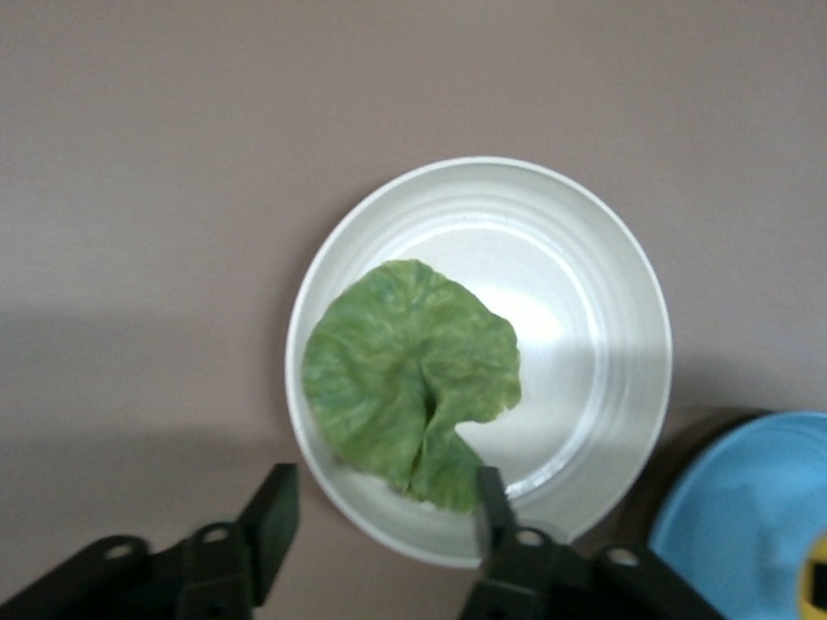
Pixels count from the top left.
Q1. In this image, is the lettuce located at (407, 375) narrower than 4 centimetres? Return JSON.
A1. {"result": false}

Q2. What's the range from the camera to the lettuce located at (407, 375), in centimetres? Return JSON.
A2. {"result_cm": 24.0}

